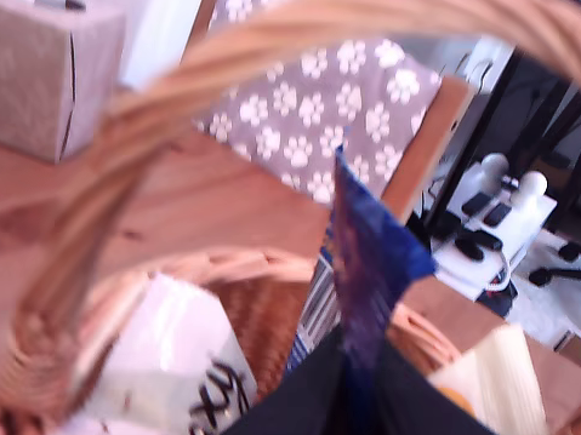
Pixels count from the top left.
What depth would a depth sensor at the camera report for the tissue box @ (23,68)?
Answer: 45.8 cm
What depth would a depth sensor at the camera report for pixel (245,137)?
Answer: 61.9 cm
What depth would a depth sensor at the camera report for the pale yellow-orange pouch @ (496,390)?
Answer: 19.9 cm
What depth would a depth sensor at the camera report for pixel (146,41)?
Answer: 68.8 cm
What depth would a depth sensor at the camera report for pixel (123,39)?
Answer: 52.6 cm
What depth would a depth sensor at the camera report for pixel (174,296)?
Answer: 20.3 cm
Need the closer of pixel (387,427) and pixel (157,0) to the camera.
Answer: Pixel (387,427)
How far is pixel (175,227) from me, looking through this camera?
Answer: 46.5 cm
